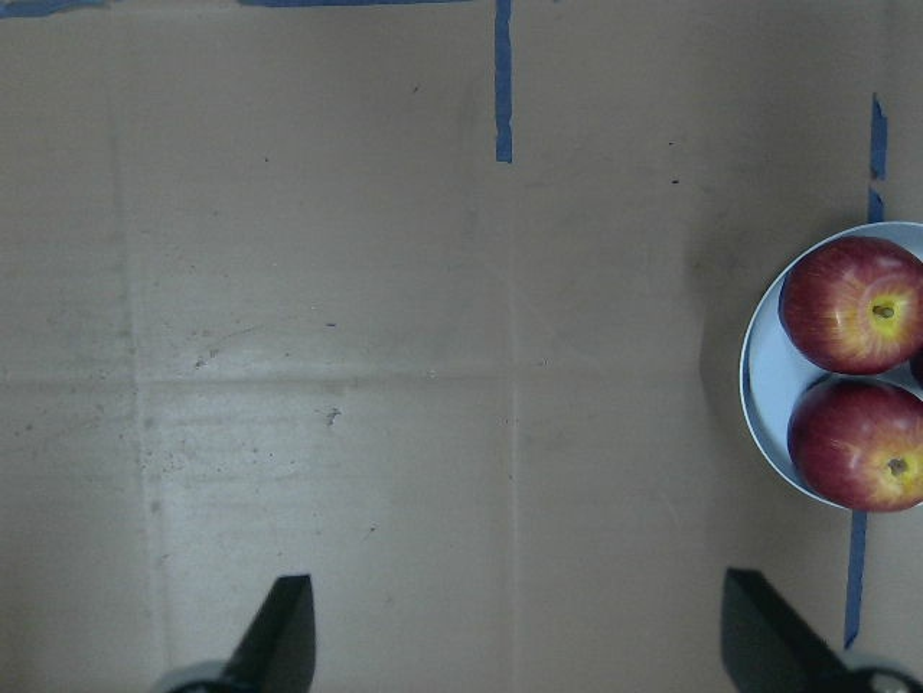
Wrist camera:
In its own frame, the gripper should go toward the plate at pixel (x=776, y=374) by 19 centimeters right and 1 centimeter up.
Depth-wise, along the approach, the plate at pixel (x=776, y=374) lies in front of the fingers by 27 centimeters.
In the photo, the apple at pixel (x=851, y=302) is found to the right of the gripper.
